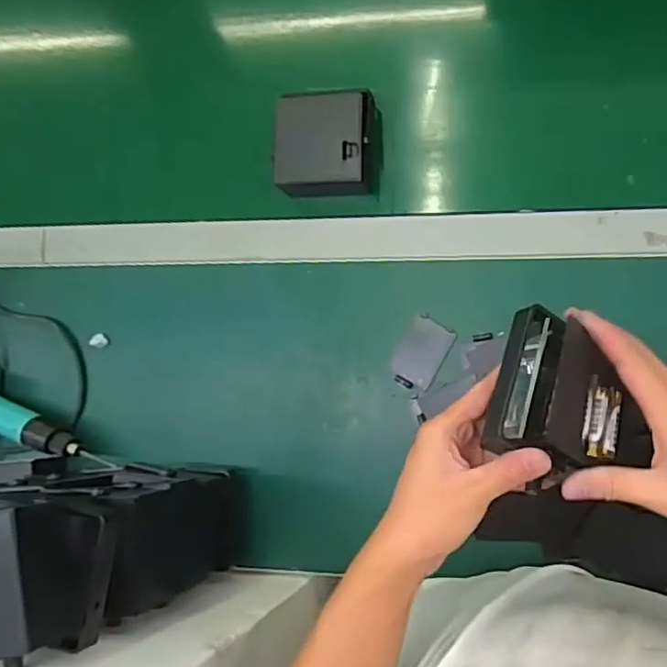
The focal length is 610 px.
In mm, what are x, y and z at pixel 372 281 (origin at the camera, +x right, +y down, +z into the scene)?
(45, -45, 590)

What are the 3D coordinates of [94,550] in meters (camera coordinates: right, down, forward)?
(-0.148, 0.144, 0.425)

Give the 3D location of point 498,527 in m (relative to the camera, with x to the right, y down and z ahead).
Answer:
(0.152, 0.177, 0.518)

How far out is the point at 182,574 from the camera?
52.7 cm

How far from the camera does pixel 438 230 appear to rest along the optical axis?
57.9cm

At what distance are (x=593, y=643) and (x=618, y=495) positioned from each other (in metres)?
0.090

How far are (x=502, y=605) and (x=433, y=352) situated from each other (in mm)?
238

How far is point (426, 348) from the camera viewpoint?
22.12 inches

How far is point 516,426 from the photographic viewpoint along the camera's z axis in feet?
1.091

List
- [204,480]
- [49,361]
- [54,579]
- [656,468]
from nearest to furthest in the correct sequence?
[656,468] → [54,579] → [204,480] → [49,361]

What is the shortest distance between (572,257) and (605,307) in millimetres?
65

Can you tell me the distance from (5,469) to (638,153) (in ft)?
2.268

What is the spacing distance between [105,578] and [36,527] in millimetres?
61

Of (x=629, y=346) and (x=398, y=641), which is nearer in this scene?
(x=629, y=346)

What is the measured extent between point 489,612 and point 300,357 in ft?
1.029

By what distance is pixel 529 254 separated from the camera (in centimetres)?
55.2

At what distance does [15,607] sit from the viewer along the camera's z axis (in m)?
0.386

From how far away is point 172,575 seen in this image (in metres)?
0.518

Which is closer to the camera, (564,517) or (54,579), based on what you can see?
(54,579)

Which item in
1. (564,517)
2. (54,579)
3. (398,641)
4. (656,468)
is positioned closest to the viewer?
(656,468)

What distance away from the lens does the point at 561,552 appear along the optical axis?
1.600 feet

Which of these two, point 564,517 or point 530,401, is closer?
point 530,401

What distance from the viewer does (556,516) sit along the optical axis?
49.5 cm
